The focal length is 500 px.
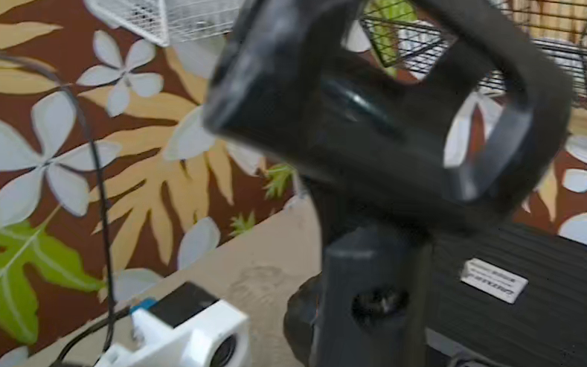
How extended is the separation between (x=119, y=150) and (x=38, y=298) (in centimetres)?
18.6

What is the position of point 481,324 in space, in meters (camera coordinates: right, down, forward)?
(0.181, 0.124, 0.459)

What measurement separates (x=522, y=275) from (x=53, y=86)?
1.816ft

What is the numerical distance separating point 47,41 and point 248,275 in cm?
34.8

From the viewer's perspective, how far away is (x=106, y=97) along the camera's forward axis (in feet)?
2.163

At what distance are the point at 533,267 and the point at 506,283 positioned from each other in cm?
4.2

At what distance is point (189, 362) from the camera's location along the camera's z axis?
0.859ft

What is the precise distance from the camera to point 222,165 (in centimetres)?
80.2

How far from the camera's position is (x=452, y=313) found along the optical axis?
1.569 feet

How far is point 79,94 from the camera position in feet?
2.099

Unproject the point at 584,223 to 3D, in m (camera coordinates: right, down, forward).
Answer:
(0.349, 0.046, 0.548)

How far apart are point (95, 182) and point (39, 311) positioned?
0.157 metres

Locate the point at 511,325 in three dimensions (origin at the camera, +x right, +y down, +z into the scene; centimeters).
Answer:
(20.8, 12.6, 45.3)

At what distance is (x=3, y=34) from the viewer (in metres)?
0.571

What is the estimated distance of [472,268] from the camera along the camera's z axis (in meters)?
0.528

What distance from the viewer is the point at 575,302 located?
0.462m

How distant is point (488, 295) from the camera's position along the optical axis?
49.0cm
